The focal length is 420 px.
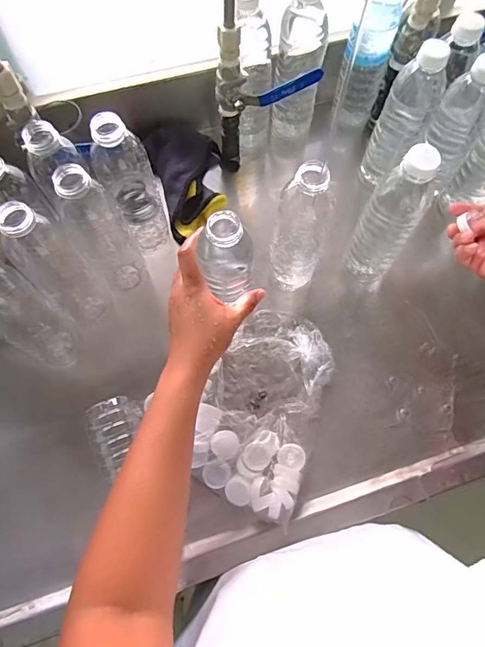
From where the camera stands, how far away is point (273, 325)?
0.563 meters

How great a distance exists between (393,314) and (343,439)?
0.183 m

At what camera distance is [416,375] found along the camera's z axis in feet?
1.764

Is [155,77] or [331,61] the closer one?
[155,77]

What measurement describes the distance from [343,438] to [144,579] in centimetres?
28.1

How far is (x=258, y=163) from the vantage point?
0.731 m

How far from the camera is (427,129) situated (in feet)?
1.791

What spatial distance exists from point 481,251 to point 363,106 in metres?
0.316

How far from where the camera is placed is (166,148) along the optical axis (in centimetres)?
61.0

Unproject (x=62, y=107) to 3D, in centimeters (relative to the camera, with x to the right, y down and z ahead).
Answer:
(-23.4, -28.1, 55.2)

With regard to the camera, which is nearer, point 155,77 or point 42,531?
point 42,531

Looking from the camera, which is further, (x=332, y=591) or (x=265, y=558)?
(x=265, y=558)

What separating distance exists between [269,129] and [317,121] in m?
0.096

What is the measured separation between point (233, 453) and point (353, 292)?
0.886 feet

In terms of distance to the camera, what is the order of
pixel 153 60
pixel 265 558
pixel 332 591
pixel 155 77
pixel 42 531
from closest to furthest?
1. pixel 332 591
2. pixel 265 558
3. pixel 42 531
4. pixel 155 77
5. pixel 153 60

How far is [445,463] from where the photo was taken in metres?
0.497

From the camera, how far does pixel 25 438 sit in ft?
1.726

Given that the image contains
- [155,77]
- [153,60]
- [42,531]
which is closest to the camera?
[42,531]

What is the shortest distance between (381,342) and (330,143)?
0.368 m

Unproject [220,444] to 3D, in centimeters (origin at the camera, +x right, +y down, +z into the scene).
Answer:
(-2.5, 13.9, 48.8)

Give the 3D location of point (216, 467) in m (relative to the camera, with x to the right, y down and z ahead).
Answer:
(-0.030, 0.165, 0.489)

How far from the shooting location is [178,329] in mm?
418

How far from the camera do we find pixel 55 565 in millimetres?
506
